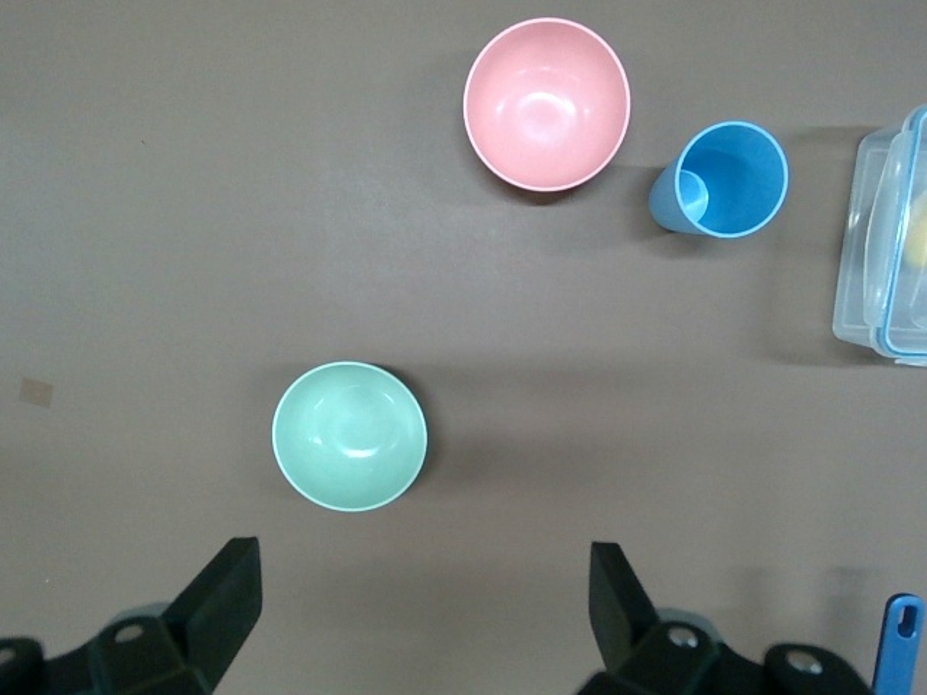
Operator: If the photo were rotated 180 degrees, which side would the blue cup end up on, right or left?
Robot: left
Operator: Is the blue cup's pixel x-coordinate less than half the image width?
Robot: no
